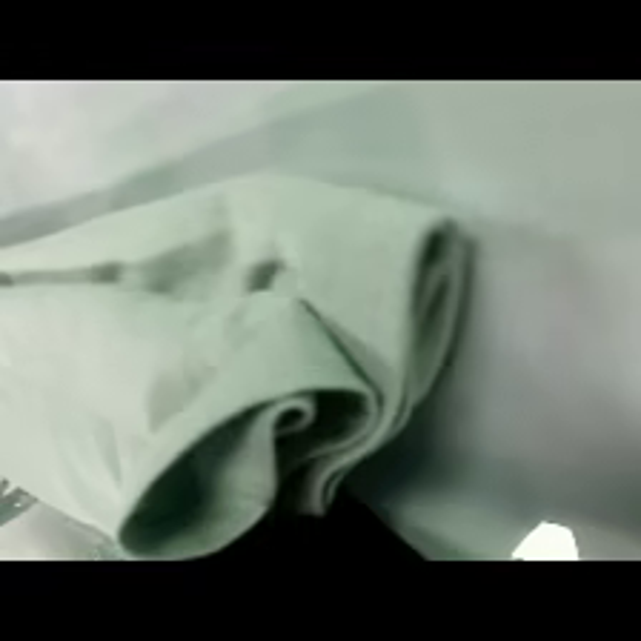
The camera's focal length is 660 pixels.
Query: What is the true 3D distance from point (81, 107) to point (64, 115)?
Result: 0.8 centimetres
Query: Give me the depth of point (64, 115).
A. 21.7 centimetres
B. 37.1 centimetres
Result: A. 21.7 centimetres
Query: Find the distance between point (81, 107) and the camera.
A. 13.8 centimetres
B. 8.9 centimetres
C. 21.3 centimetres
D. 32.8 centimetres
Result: C. 21.3 centimetres
